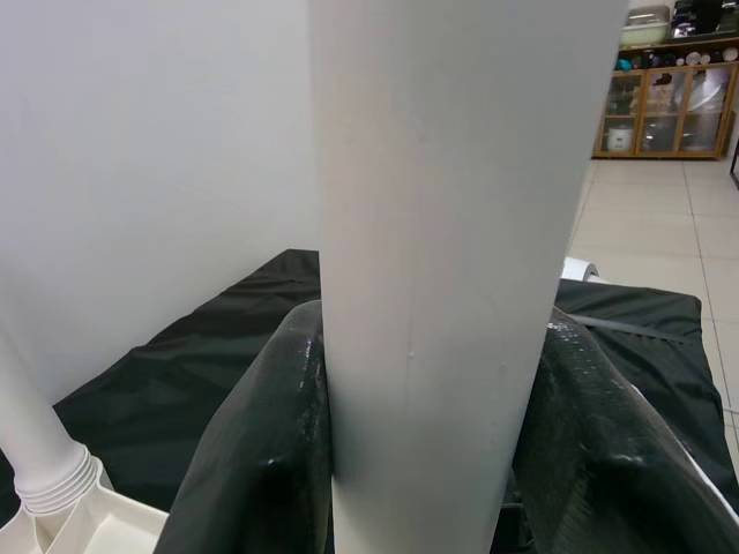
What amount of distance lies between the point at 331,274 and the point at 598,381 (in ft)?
0.128

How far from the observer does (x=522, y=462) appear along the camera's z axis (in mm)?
74

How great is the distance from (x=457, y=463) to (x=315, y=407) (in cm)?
2.3

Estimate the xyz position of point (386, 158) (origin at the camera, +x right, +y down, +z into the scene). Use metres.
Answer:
(0.002, -0.013, 0.054)

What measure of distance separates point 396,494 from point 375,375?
22mm

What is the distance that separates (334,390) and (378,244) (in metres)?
0.025

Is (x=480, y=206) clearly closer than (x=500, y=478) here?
Yes

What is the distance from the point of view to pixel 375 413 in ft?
0.215

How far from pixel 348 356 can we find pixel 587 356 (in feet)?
0.113

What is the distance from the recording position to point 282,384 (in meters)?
0.062

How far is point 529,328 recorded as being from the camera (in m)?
0.061

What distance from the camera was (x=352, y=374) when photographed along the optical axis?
0.065 meters

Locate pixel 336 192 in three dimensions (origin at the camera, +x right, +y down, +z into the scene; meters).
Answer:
(-0.004, -0.010, 0.058)

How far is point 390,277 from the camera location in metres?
0.057

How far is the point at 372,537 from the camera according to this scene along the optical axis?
78mm

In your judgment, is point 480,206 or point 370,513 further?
point 370,513

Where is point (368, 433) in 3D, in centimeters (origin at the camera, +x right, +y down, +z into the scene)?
(0.0, 2.3, 6.8)

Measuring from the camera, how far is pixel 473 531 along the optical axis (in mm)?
78

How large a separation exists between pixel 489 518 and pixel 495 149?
0.201 feet

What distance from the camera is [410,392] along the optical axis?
6.2cm
